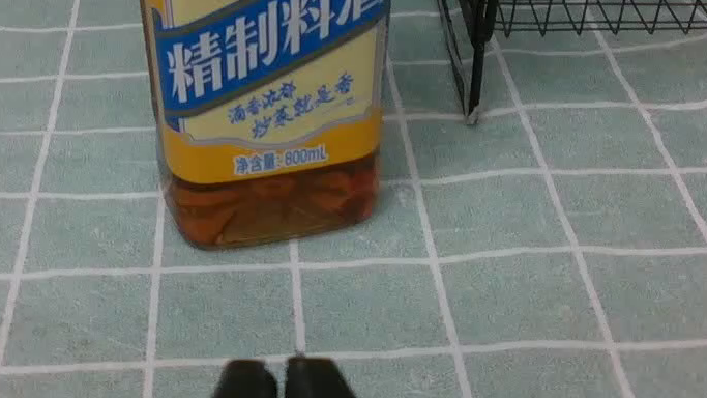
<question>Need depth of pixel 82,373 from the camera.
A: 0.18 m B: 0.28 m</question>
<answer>B: 0.28 m</answer>
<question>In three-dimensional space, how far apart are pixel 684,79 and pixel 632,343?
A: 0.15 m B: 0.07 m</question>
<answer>A: 0.15 m</answer>
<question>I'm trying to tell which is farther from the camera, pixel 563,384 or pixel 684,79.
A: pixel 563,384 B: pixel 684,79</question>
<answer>B: pixel 684,79</answer>
